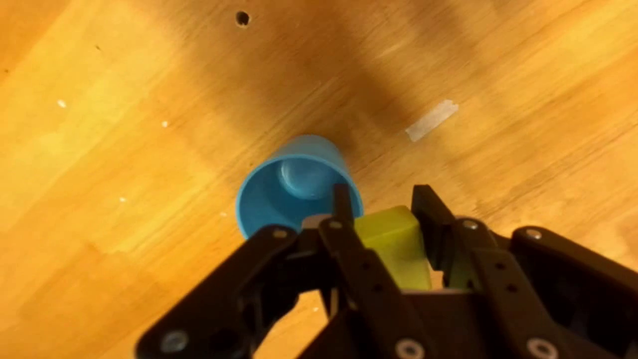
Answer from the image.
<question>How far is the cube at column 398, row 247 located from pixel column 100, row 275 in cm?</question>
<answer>32.1 centimeters</answer>
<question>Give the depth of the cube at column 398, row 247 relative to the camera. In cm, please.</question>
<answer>14.3 centimeters</answer>
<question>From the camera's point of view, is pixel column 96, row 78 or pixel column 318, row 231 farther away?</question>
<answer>pixel column 96, row 78</answer>
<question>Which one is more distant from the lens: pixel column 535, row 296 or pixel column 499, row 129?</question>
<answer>pixel column 499, row 129</answer>
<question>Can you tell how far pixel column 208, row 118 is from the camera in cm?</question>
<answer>28.3 centimeters</answer>
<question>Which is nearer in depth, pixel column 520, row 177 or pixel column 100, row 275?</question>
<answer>pixel column 520, row 177</answer>
